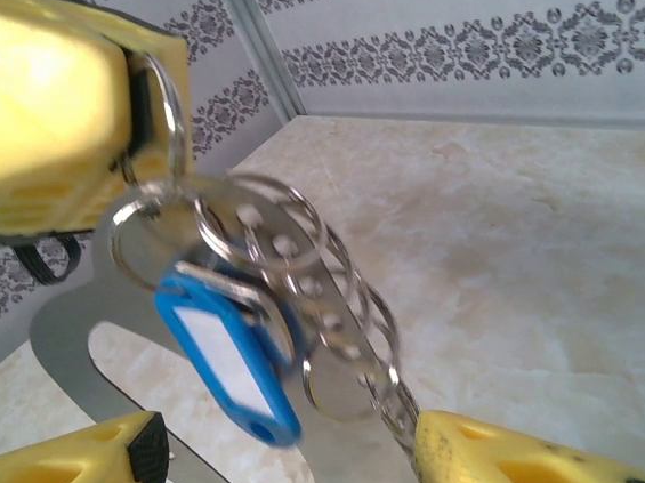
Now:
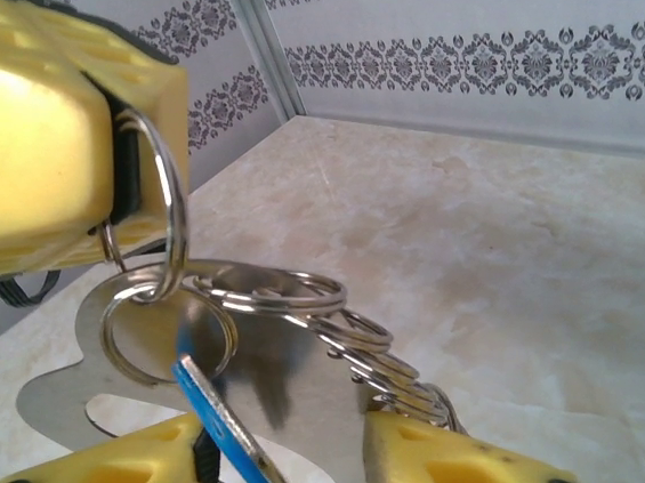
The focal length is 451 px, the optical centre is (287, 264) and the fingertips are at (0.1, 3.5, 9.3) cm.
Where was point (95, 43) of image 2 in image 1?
[107, 21]
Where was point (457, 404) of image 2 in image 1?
[464, 374]
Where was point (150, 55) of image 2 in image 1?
[152, 30]
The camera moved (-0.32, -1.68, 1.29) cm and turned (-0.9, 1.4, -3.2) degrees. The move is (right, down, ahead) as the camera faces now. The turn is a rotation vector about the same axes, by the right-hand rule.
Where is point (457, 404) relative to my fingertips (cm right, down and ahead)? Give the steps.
Match in image 1: (464, 374)
Lens distortion: small
Without the rotation = (464, 374) rotated by (0.9, -1.4, 3.2) degrees = (445, 375)
Disparity in y = 375 - 404 = -29 px
Pixels from centre = 375 - 264 = 111 px
Depth = (focal length · move down - pixels from centre · move ahead) / disparity = (451 · (-1.68) - 111 · 1.29) / (-29) = (-757.68 - 143.19) / (-29) = -900.87 / (-29) = 31.1 cm
Right of the camera ≈ 11.8 cm
Down from the camera ≈ 9.8 cm
From the fingertips = (right, down, depth) - fingertips = (11.8, 9.8, 31.1) - (0.1, 3.5, 9.3) = (11.7, 6.3, 21.8) cm
Between the fingers? no
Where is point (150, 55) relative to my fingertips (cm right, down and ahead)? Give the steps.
Match in image 1: (152, 30)
Lens distortion: small
Without the rotation = (152, 30) rotated by (0.9, -1.4, 3.2) degrees = (152, 12)
Disparity in y = 12 - 55 = -43 px
Pixels from centre = 12 - 264 = -252 px
Depth = (focal length · move down - pixels from centre · move ahead) / disparity = (451 · (-1.68) - (-252) · 1.29) / (-43) = (-757.68 - (-325.08)) / (-43) = -432.6 / (-43) = 10.1 cm
Right of the camera = (x - centre x) · depth / focal length = (150 - 287) · 10.1 / 451 = -3.1 cm
Down from the camera = (y - centre y) · depth / focal length = (55 - 264) · 10.1 / 451 = -4.7 cm
From the fingertips = (right, down, depth) - fingertips = (-3.1, -4.7, 10.1) - (0.1, 3.5, 9.3) = (-3.2, -8.2, 0.8) cm
Between the fingers? no
